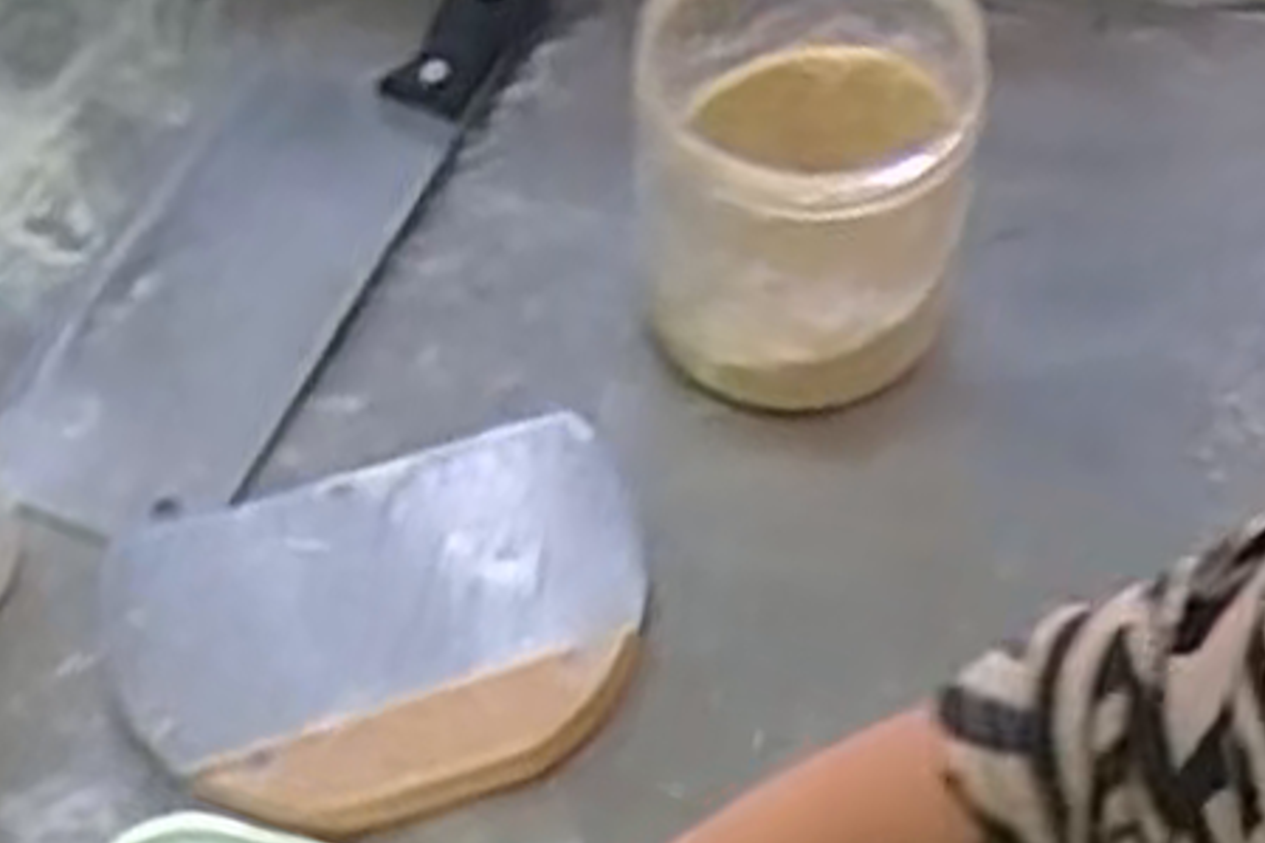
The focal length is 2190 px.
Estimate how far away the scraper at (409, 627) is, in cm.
63.8
